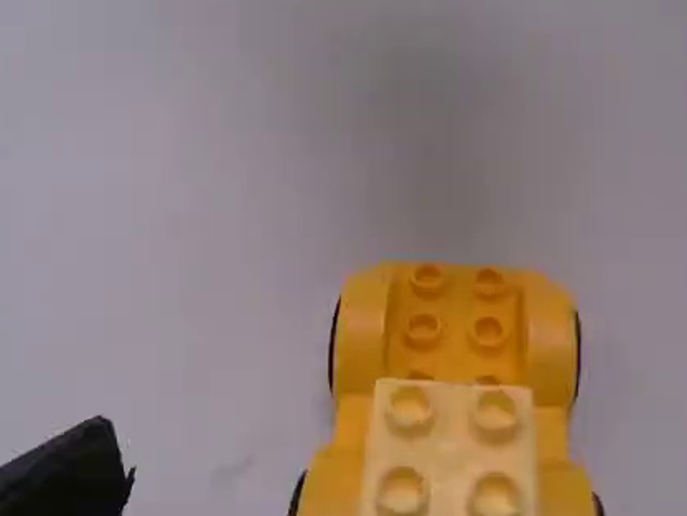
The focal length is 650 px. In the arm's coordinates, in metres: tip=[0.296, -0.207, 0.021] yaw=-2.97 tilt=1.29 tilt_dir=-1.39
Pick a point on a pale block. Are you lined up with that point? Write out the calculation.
Pale block: pixel (448, 506)
Going straight down, the gripper lands at: (442, 514)
Error right in the picture ≈ 0.001 m
Error up in the picture ≈ 0.002 m
Picture right, in the arm's axes = (cos(yaw), sin(yaw)) = (cos(-2.97), sin(-2.97)) = (-0.985, -0.171)
Picture up, in the arm's axes = (-sin(yaw), cos(yaw)) = (0.171, -0.985)
Move = error right × picture right + error up × picture up = 0.001 × (-0.985, -0.171) + 0.002 × (0.171, -0.985) = (-0.001, -0.002) m
Goal = tip + move = (0.296, -0.207) + (-0.001, -0.002) = (0.295, -0.209) m
Distance to move = √((-0.001)² + (-0.002)²) = 0.002 m
Lined up (within 0.02 m)? 0.002 < 0.02, so yes
